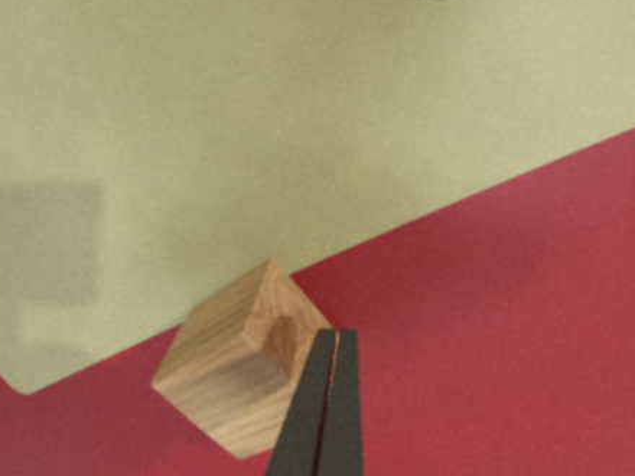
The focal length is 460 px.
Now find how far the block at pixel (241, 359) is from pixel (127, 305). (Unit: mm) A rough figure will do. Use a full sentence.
Taking depth into account, pixel (127, 305) and the block at pixel (241, 359) are 72 mm apart.
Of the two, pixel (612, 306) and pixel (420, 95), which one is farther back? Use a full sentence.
As for pixel (612, 306) and pixel (420, 95), the farther away is pixel (612, 306).
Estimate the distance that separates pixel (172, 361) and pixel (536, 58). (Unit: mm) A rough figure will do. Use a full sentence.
A string stretched from pixel (172, 361) to pixel (536, 58) would measure 136 mm.
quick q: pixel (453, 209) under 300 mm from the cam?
yep
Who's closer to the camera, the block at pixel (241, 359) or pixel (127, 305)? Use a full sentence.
Looking at the block at pixel (241, 359) and pixel (127, 305), the camera sits closer to the block at pixel (241, 359).
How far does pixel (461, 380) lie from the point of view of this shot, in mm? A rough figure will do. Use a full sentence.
The distance from the camera to pixel (461, 380) comes out to 163 mm.
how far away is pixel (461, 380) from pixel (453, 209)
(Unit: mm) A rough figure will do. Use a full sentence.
The real-world distance between pixel (453, 209) and pixel (461, 380) is approximately 71 mm.
